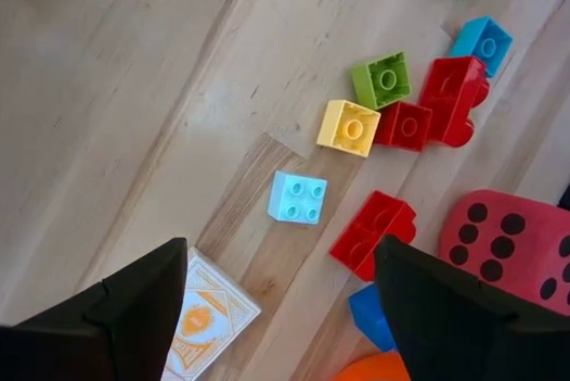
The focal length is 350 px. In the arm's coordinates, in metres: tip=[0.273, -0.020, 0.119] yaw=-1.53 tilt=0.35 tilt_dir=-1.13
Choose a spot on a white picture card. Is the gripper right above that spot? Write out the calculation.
White picture card: pixel (207, 322)
Spot straight below the gripper: (200, 176)
Gap right in the image ~ -0.002 m
Gap up in the image ~ -0.096 m
Image right, in the arm's axes = (cos(yaw), sin(yaw)) = (cos(-1.53), sin(-1.53)) = (0.041, -0.999)
Image up, in the arm's axes = (-sin(yaw), cos(yaw)) = (0.999, 0.041)
Move = gap right * image right + gap up * image up = -0.002 * (0.041, -0.999) + (-0.096) * (0.999, 0.041) = (-0.096, -0.002) m
New position = tip + move = (0.273, -0.020) + (-0.096, -0.002) = (0.177, -0.022) m
Length of the move = sqrt((-0.096)**2 + (-0.002)**2) = 0.096 m
Lined up (within 0.02 m)? 0.096 >= 0.02, so no
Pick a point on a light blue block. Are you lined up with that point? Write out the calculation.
Light blue block: pixel (298, 197)
Spot straight below the gripper: (200, 176)
Gap right in the image ~ 0.062 m
Gap up in the image ~ -0.015 m
Image right, in the arm's axes = (cos(yaw), sin(yaw)) = (cos(-1.53), sin(-1.53)) = (0.041, -0.999)
Image up, in the arm's axes = (-sin(yaw), cos(yaw)) = (0.999, 0.041)
Move = gap right * image right + gap up * image up = 0.062 * (0.041, -0.999) + (-0.015) * (0.999, 0.041) = (-0.012, -0.063) m
New position = tip + move = (0.273, -0.020) + (-0.012, -0.063) = (0.261, -0.083) m
Length of the move = sqrt((-0.012)**2 + (-0.063)**2) = 0.064 m
Lined up (within 0.02 m)? 0.064 >= 0.02, so no
